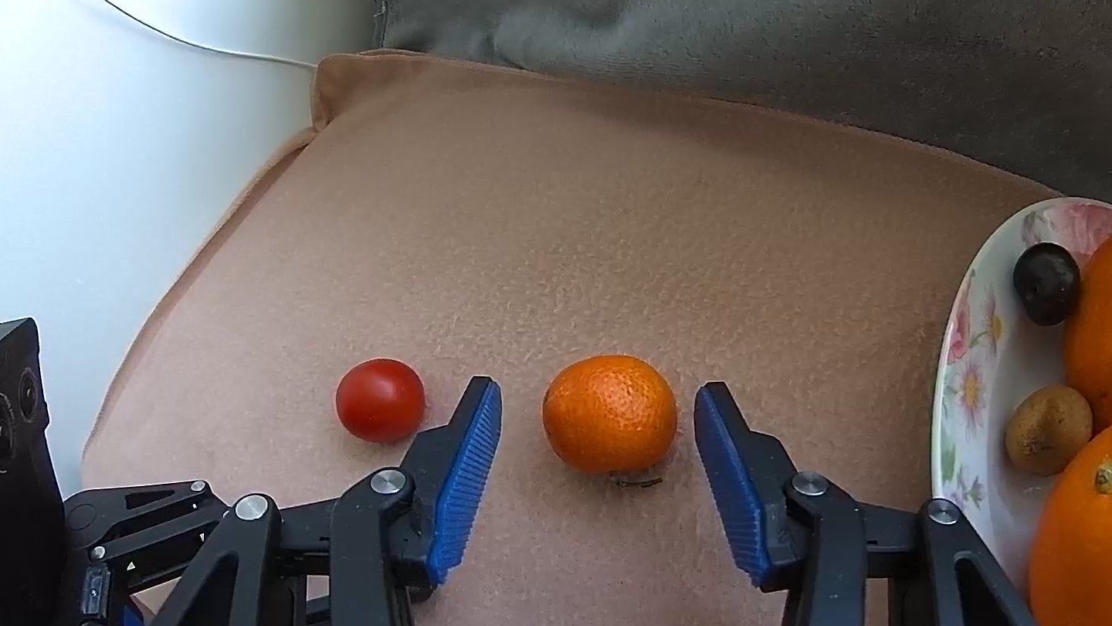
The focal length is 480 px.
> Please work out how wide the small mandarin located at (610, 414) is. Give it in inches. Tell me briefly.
To fit around the small mandarin located at (610, 414), the fingers should spread 1.4 inches.
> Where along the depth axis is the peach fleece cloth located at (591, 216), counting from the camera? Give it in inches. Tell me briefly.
The distance from the camera to the peach fleece cloth located at (591, 216) is 7.7 inches.
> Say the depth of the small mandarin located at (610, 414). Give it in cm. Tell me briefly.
The camera sees the small mandarin located at (610, 414) at a depth of 11.4 centimeters.
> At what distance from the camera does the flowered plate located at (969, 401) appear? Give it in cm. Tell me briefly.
The z-distance from the camera to the flowered plate located at (969, 401) is 9.3 centimeters.
